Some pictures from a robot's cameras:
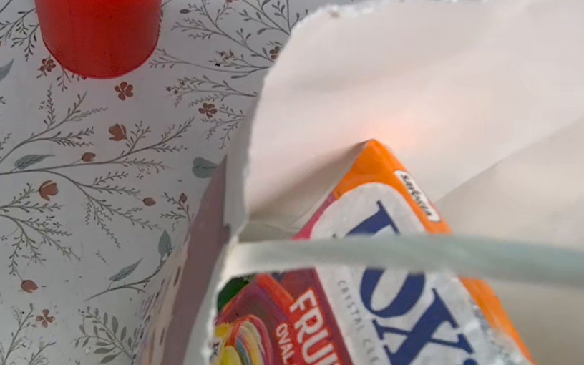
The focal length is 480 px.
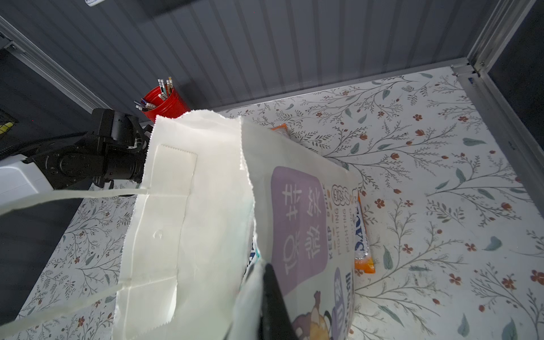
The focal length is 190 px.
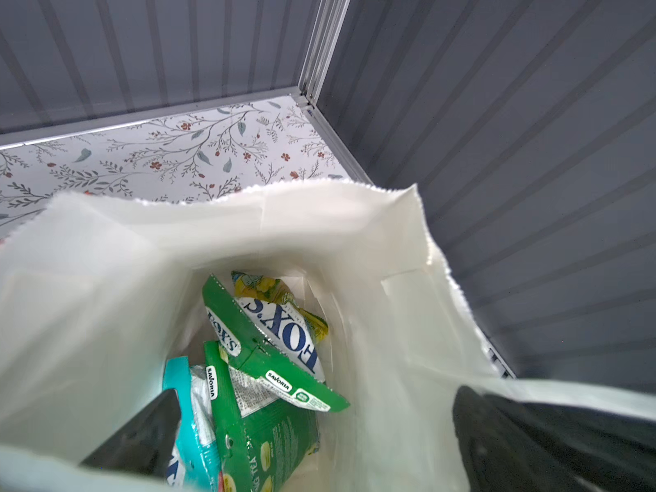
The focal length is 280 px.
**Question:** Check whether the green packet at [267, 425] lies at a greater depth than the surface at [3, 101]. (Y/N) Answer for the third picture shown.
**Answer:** N

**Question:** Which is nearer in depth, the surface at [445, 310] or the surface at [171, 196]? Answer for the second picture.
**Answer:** the surface at [171, 196]

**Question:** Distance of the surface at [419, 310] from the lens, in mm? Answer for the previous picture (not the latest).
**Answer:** 277 millimetres

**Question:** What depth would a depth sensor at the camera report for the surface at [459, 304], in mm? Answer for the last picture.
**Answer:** 100 millimetres

